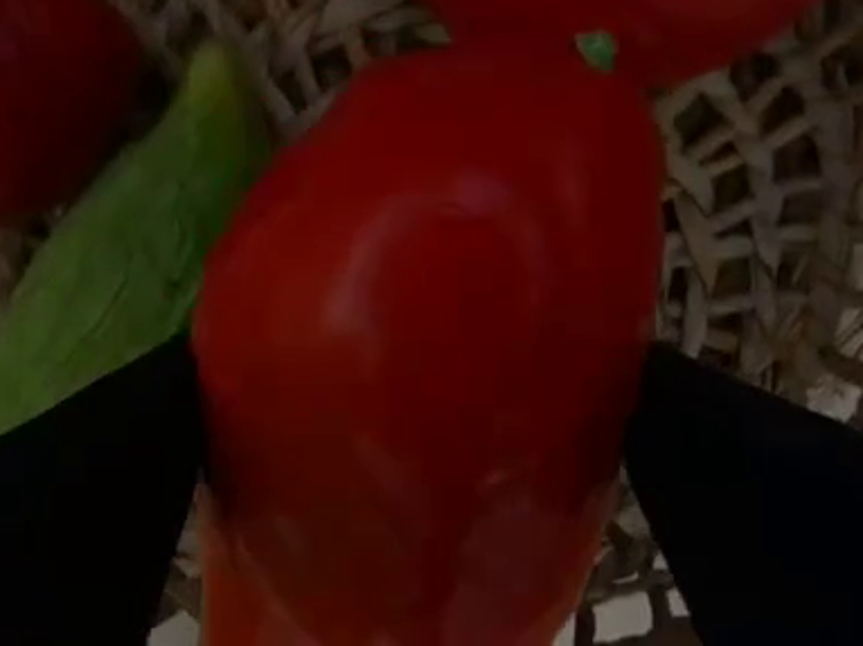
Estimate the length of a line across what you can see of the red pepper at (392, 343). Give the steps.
True size ~ 5.5 cm
Edge pixels: (194, 343), (643, 343)
Size in pixels = 643 - 194 = 449 px
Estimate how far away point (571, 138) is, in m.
0.08
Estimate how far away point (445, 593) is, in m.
0.09
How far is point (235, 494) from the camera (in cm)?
9.1
